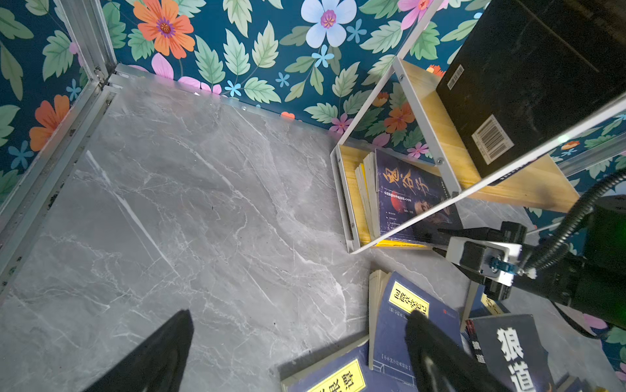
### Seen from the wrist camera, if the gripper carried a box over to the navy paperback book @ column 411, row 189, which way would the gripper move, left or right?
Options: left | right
right

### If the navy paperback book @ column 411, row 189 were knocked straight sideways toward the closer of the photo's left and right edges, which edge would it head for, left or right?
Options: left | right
right

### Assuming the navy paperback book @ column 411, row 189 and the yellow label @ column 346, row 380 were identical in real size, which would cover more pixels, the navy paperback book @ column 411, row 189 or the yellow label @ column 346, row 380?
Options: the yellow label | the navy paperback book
the yellow label

